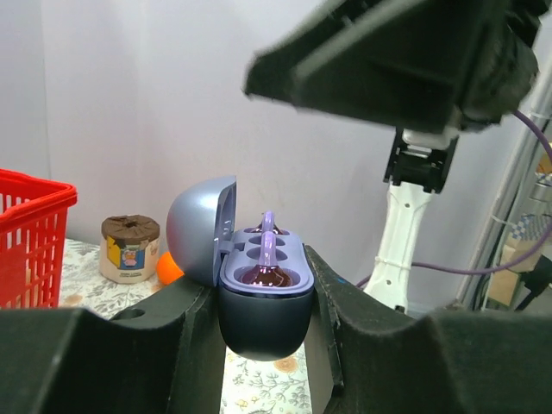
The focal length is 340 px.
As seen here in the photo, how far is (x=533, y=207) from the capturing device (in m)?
0.654

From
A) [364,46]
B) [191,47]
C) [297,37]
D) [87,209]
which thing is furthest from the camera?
[87,209]

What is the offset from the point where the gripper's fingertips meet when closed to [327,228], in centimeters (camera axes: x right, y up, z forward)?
(13.4, -2.5, 62.4)

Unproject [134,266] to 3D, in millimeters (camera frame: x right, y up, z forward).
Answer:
(-276, -114, 690)

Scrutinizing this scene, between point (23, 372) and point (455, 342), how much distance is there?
4.0 cm

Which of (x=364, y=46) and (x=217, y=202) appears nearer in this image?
(x=217, y=202)

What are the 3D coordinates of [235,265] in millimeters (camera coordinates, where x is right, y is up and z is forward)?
(-9, -15, 95)

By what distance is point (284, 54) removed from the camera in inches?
5.79

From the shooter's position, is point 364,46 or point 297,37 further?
point 297,37

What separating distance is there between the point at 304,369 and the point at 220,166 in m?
0.455

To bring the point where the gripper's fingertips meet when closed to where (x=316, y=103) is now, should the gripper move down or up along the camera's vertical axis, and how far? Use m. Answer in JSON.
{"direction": "up", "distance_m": 0.059}

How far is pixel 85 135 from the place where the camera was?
0.803 m

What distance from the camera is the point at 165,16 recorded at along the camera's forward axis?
69.1 centimetres

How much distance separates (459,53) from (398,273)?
37.5 centimetres

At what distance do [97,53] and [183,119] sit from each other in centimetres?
23.7

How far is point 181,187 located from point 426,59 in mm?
709

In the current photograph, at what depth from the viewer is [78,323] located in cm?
3.5

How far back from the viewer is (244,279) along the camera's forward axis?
0.090m

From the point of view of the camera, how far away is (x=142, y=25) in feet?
2.309

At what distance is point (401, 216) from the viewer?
48.1 cm

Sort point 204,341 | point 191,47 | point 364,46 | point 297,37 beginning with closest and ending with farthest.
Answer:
1. point 204,341
2. point 364,46
3. point 297,37
4. point 191,47

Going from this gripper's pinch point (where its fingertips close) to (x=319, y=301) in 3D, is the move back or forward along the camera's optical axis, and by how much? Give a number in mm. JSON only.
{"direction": "back", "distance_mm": 58}

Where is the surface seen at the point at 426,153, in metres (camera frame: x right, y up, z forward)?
(0.229, 0.082, 0.489)

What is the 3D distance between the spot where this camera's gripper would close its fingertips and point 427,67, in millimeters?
110

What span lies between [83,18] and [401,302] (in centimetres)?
83.4

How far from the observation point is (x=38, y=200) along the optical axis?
0.434 metres

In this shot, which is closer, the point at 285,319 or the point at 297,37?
the point at 285,319
